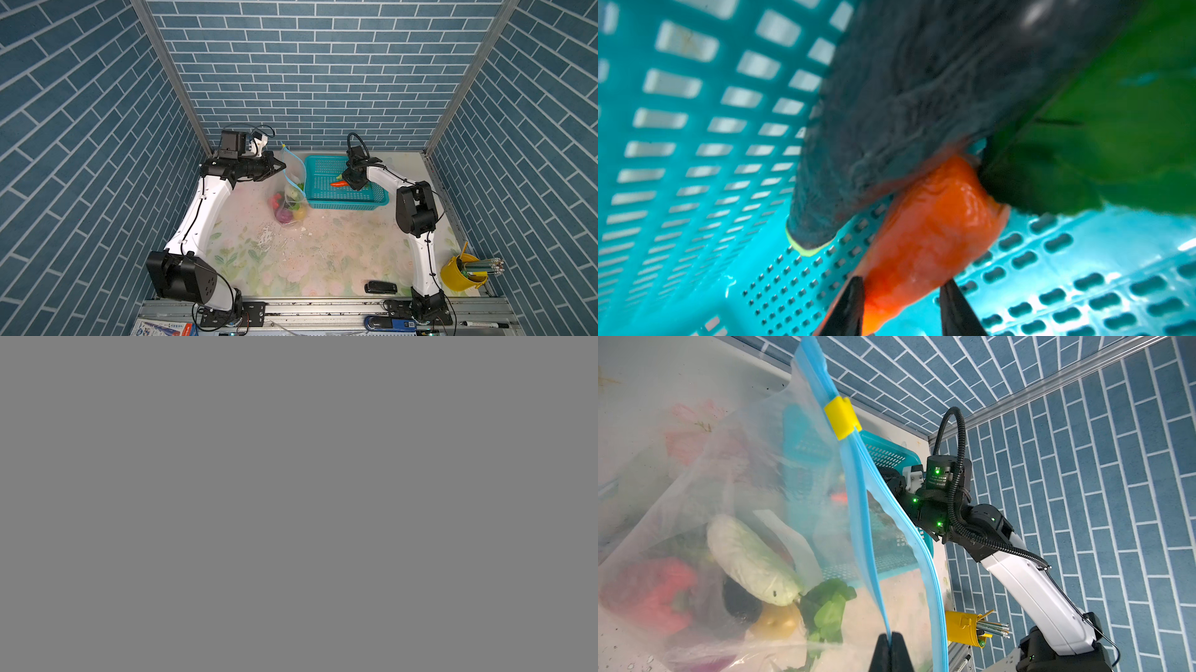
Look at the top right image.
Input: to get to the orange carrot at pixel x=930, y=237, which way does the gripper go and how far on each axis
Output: I'd say 1.1 cm right, 3.4 cm up and 0.8 cm back.
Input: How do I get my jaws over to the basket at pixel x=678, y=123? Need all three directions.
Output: That's 5.5 cm left, 7.0 cm up and 0.7 cm back.
